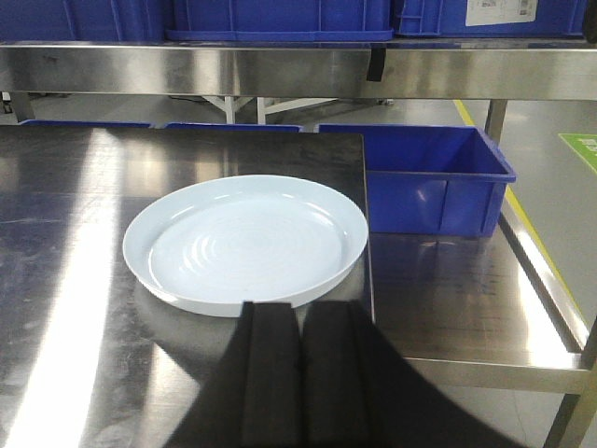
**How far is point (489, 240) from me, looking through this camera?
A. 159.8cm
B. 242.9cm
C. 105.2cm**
C

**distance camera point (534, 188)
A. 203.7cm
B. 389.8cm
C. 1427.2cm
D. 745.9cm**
A

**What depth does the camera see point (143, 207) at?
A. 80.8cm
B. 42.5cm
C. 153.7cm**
B

